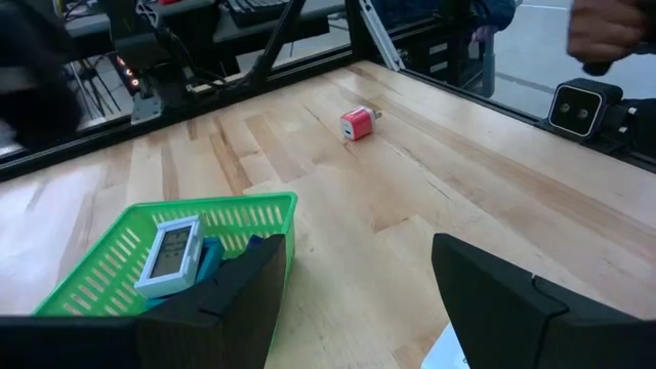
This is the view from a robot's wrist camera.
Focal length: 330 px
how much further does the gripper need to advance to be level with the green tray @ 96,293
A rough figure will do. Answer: 0.10 m
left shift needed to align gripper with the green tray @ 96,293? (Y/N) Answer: Y
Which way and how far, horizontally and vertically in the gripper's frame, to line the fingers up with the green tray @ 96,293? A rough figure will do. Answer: left: 0.18 m / down: 0.10 m
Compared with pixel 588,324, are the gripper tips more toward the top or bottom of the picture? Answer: top
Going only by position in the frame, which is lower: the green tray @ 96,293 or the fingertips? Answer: the green tray @ 96,293
